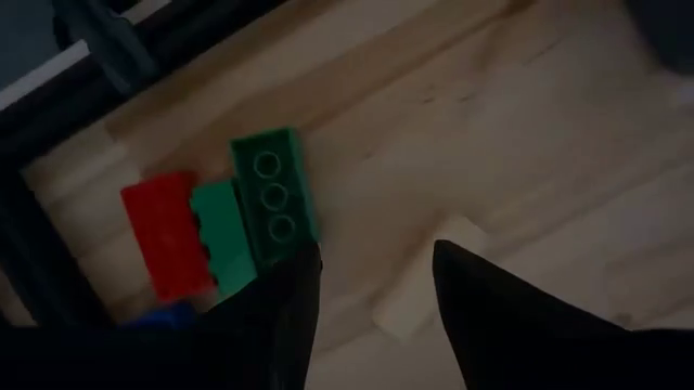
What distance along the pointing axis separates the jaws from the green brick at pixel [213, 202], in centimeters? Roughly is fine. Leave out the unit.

6

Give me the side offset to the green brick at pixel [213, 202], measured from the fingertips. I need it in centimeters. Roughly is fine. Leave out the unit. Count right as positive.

-8

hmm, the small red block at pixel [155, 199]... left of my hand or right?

left

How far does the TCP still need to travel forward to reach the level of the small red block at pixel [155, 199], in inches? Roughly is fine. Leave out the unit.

3

